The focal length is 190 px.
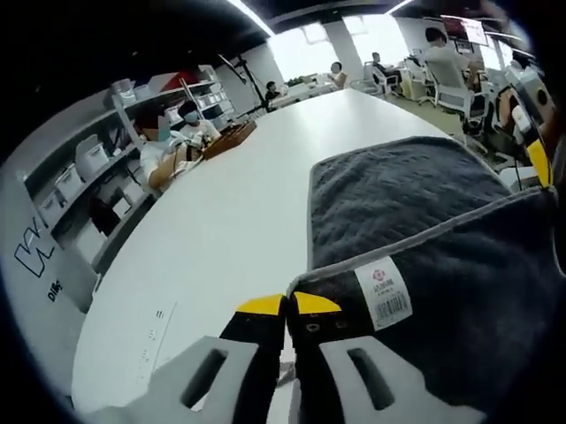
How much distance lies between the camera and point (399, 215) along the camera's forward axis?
202 millimetres

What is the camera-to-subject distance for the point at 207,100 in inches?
122.81

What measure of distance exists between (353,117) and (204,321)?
0.705m

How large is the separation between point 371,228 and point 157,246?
519mm

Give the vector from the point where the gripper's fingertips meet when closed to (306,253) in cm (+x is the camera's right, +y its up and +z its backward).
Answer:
(2.8, 0.0, -10.4)

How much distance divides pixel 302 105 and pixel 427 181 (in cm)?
125.6

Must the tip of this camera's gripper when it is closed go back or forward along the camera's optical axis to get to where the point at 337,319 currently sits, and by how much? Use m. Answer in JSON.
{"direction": "back", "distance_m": 0.048}

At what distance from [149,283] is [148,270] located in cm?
6.3

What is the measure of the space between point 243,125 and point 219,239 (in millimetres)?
1037

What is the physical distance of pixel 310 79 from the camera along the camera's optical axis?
2.774 meters

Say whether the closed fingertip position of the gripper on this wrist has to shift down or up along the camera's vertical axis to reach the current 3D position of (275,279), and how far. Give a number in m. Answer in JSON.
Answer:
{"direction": "down", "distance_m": 0.031}

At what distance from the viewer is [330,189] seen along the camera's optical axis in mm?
297

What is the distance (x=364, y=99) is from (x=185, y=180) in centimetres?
101.4

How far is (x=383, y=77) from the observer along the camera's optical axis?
3.142m

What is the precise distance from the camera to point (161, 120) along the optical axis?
3.504ft

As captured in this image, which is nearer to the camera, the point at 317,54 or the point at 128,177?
the point at 128,177

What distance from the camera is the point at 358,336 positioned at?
6.1cm

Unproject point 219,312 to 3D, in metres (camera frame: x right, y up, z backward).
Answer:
(-0.085, -0.129, -0.205)

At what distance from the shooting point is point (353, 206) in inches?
9.79

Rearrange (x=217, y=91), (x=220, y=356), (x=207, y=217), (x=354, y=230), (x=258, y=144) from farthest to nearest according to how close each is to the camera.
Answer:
(x=217, y=91), (x=258, y=144), (x=207, y=217), (x=354, y=230), (x=220, y=356)

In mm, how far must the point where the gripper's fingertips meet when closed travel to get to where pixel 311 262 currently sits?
93

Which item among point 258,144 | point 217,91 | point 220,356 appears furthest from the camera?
point 217,91

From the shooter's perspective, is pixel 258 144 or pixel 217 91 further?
pixel 217 91

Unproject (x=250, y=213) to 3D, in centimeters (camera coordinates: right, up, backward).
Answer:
(-6.7, -0.2, -35.2)

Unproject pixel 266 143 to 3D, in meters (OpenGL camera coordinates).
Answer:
(-0.076, 0.269, -0.696)

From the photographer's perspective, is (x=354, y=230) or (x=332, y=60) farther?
(x=332, y=60)

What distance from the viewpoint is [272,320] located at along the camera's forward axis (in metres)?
0.080
